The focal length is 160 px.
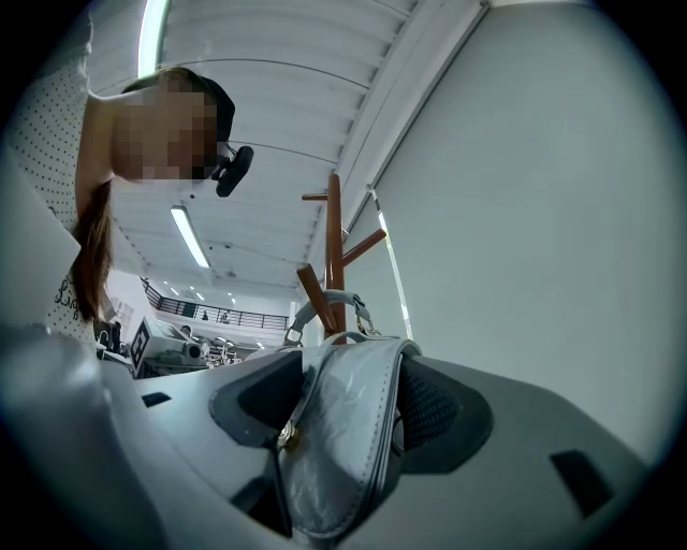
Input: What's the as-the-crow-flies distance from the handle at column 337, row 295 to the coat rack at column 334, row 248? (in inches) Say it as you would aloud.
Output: five inches
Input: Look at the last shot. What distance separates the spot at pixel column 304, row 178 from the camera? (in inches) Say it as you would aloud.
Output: fifty-seven inches
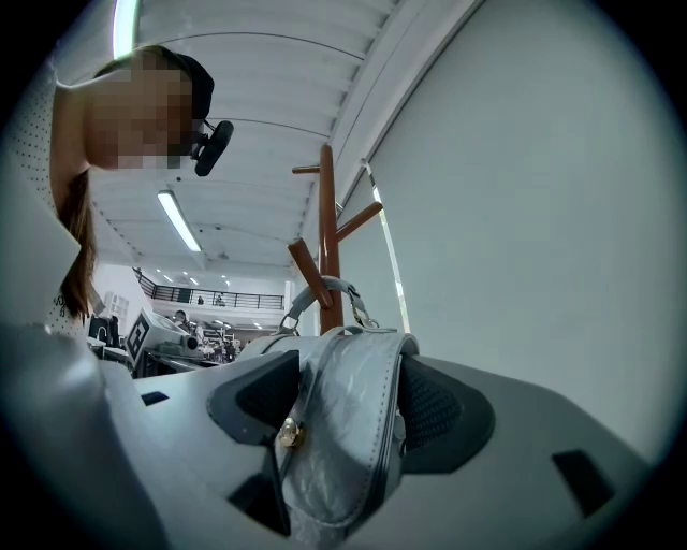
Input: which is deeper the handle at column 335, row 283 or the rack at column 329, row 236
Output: the rack
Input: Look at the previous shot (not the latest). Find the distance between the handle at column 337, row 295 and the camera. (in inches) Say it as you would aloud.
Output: seven inches
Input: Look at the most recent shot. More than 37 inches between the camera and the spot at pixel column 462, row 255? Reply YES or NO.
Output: NO
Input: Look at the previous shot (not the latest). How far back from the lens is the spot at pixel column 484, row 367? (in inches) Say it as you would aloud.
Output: fourteen inches
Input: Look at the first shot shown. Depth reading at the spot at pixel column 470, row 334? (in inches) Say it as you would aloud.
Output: seventeen inches
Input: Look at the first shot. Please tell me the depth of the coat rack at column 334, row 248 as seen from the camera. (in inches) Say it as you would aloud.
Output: eleven inches
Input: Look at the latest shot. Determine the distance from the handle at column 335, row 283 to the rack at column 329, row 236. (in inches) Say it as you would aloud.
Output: four inches
